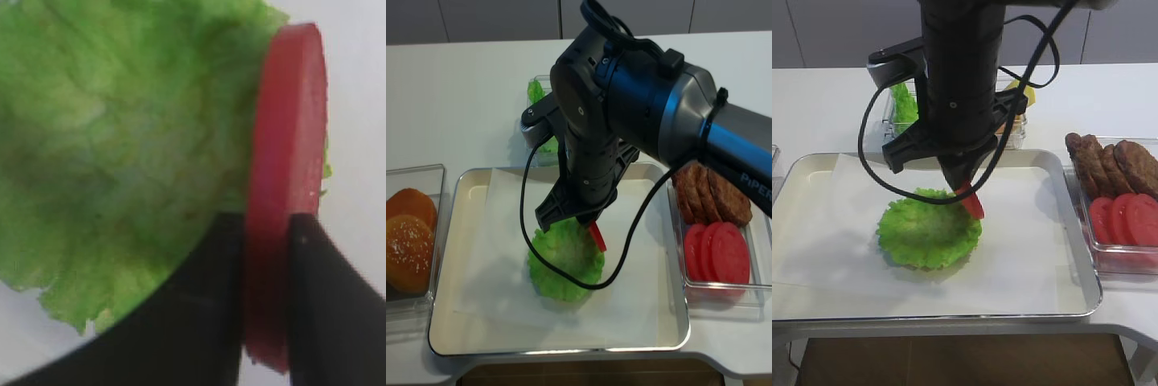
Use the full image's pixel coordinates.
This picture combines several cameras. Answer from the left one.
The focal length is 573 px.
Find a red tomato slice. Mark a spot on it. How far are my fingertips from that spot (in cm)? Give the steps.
Where the fingertips would meet: pixel (265, 258), depth ≈ 12.2 cm
Red tomato slice: pixel (286, 158), depth ≈ 10.6 cm
Forward = object depth - fingertip depth = 10.6 - 12.2 = -1.6 cm
Right of the fingertips ≈ 0.4 cm
Down from the fingertips ≈ -2.2 cm
Total distance = √(forward² + right² + down²) = √((-1.6)² + 0.4² + (-2.2)²) = 2.7 cm
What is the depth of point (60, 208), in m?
0.176
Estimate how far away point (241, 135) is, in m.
0.177
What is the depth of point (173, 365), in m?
0.063
